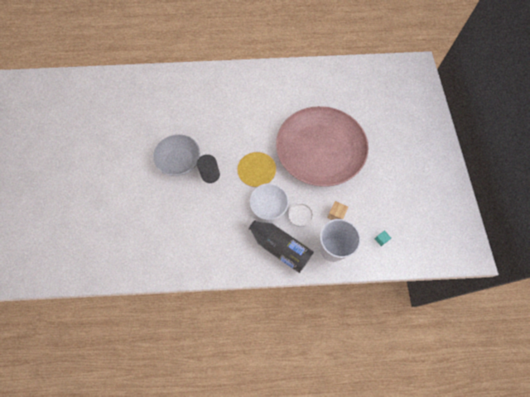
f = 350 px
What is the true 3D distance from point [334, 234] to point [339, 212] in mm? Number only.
55

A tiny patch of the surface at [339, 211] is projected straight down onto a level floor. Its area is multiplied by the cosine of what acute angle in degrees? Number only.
1

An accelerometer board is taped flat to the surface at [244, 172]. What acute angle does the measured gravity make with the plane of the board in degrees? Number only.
90

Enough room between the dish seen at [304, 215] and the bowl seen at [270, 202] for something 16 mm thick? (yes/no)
No

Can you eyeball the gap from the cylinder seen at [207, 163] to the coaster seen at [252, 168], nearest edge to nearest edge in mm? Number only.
45

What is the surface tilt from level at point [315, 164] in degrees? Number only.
0

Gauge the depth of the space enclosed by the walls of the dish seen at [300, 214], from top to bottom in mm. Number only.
10

